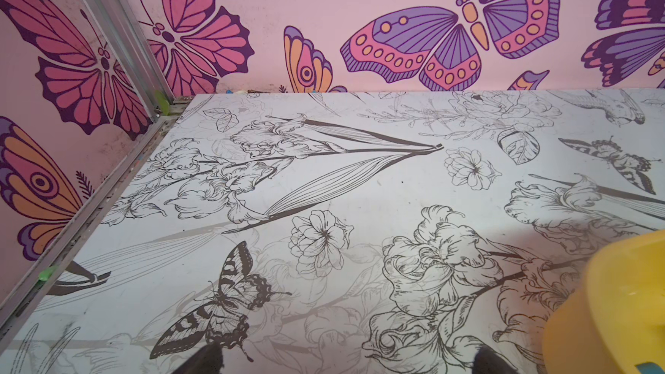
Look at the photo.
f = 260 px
> How far does the hand have to reach forward to get level with the yellow tray located at (644,309)?
That'd be 63 mm.
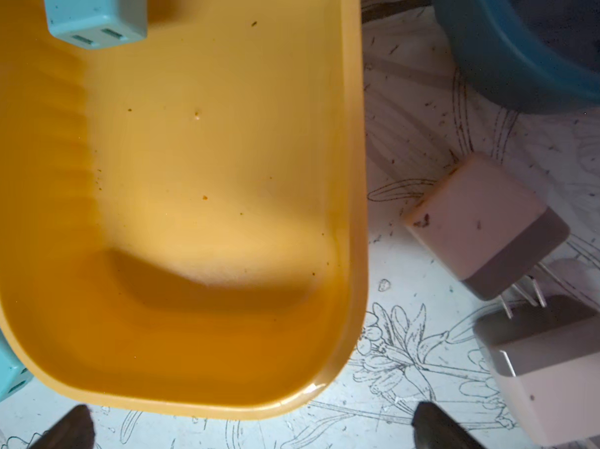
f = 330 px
> How far does the hand have to reach forward to get level with the yellow tray located at (169,157)?
That'd be 129 mm.
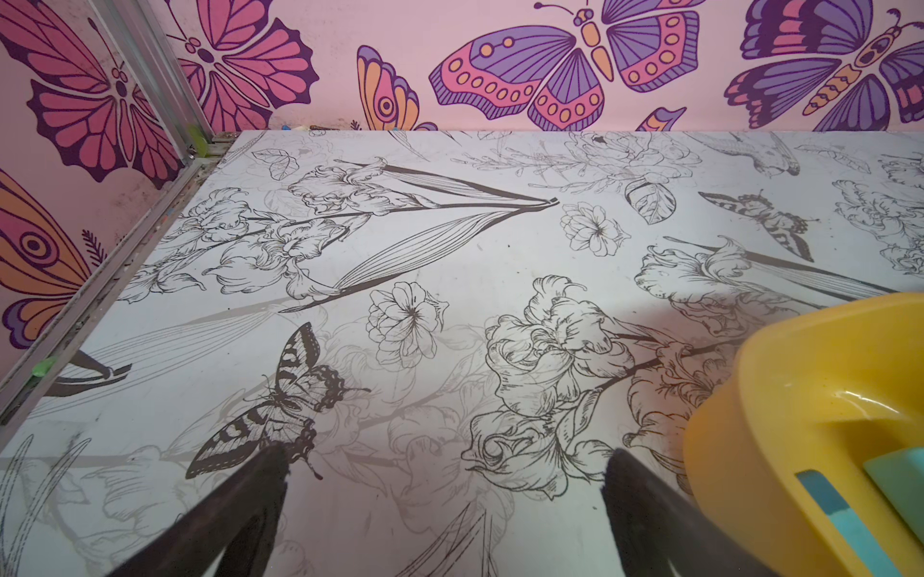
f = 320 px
> How far does the hand have to reach forward to get level with the yellow tray located at (819,401)?
That'd be 72 mm.
